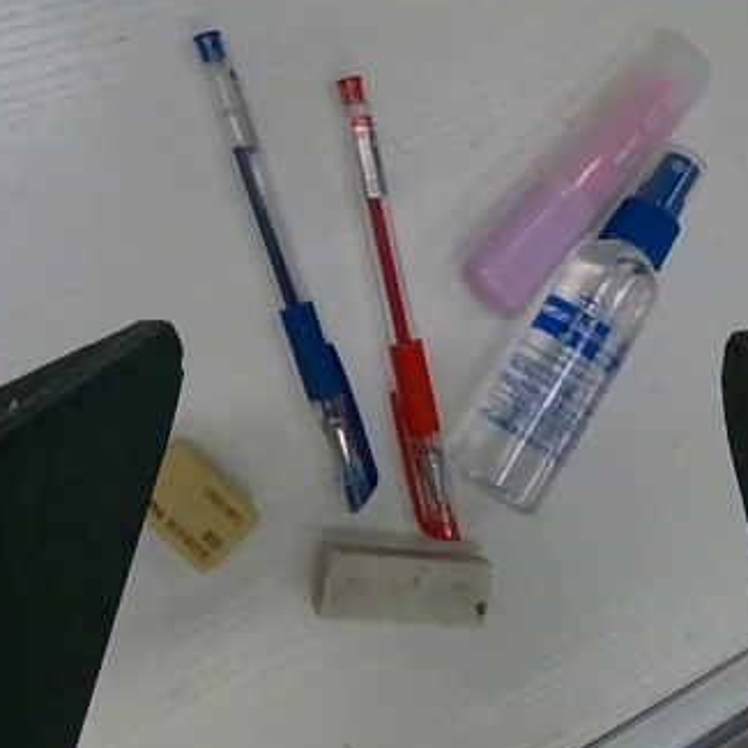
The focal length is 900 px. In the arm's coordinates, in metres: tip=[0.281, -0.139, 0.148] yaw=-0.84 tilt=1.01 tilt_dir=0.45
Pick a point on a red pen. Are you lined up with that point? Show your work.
Red pen: at (413, 406)
Going straight down, the gripper lands at: (294, 325)
Offset right in the picture ≈ 0.038 m
Offset up in the picture ≈ -0.026 m
Picture right, in the arm's axes = (cos(yaw), sin(yaw)) = (cos(-0.84), sin(-0.84)) = (0.667, -0.745)
Picture up, in the arm's axes = (-sin(yaw), cos(yaw)) = (0.745, 0.667)
Move = offset right × picture right + offset up × picture up = 0.038 × (0.667, -0.745) + (-0.026) × (0.745, 0.667) = (0.006, -0.046) m
Goal = tip + move = (0.281, -0.139) + (0.006, -0.046) = (0.287, -0.185) m
Length of the move = √(0.006² + (-0.046)²) = 0.046 m
Lined up (within 0.02 m)? 0.046 ≥ 0.02, so no
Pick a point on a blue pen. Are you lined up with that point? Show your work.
Blue pen: at (321, 371)
Going straight down, the gripper lands at: (294, 325)
Offset right in the picture ≈ 0.008 m
Offset up in the picture ≈ -0.014 m
Picture right, in the arm's axes = (cos(yaw), sin(yaw)) = (cos(-0.84), sin(-0.84)) = (0.667, -0.745)
Picture up, in the arm's axes = (-sin(yaw), cos(yaw)) = (0.745, 0.667)
Move = offset right × picture right + offset up × picture up = 0.008 × (0.667, -0.745) + (-0.014) × (0.745, 0.667) = (-0.005, -0.015) m
Goal = tip + move = (0.281, -0.139) + (-0.005, -0.015) = (0.276, -0.154) m
Length of the move = √((-0.005)² + (-0.015)²) = 0.016 m
Lined up (within 0.02 m)? 0.016 < 0.02, so yes
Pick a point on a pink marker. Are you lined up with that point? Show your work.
Pink marker: at (604, 153)
Going straight down, the gripper lands at: (294, 325)
Offset right in the picture ≈ 0.098 m
Offset up in the picture ≈ 0.056 m
Picture right, in the arm's axes = (cos(yaw), sin(yaw)) = (cos(-0.84), sin(-0.84)) = (0.667, -0.745)
Picture up, in the arm's axes = (-sin(yaw), cos(yaw)) = (0.745, 0.667)
Move = offset right × picture right + offset up × picture up = 0.098 × (0.667, -0.745) + 0.056 × (0.745, 0.667) = (0.107, -0.036) m
Goal = tip + move = (0.281, -0.139) + (0.107, -0.036) = (0.388, -0.175) m
Length of the move = √(0.107² + (-0.036)²) = 0.113 m
Lined up (within 0.02 m)? 0.113 ≥ 0.02, so no
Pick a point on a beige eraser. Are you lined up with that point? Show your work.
Beige eraser: at (203, 514)
Going straight down, the gripper lands at: (294, 325)
Offset right in the picture ≈ -0.025 m
Offset up in the picture ≈ -0.053 m
Picture right, in the arm's axes = (cos(yaw), sin(yaw)) = (cos(-0.84), sin(-0.84)) = (0.667, -0.745)
Picture up, in the arm's axes = (-sin(yaw), cos(yaw)) = (0.745, 0.667)
Move = offset right × picture right + offset up × picture up = -0.025 × (0.667, -0.745) + (-0.053) × (0.745, 0.667) = (-0.056, -0.017) m
Goal = tip + move = (0.281, -0.139) + (-0.056, -0.017) = (0.225, -0.156) m
Length of the move = √((-0.056)² + (-0.017)²) = 0.059 m
Lined up (within 0.02 m)? 0.059 ≥ 0.02, so no
